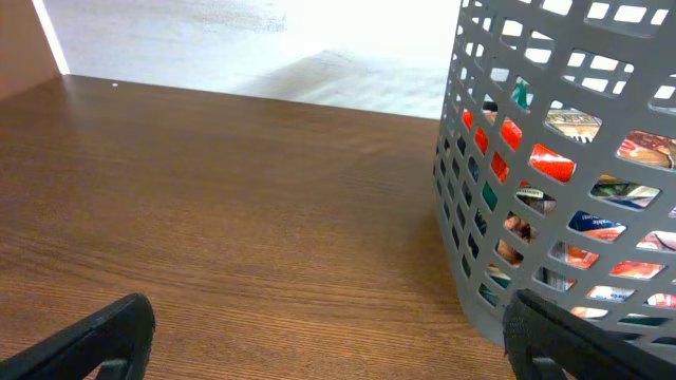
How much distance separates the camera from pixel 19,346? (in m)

~0.235 m

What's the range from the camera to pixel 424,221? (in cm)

~38.4 cm

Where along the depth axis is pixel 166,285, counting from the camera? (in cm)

~28.5 cm

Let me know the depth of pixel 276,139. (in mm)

~497 mm

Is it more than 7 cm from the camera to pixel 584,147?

yes

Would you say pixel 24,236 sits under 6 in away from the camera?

no

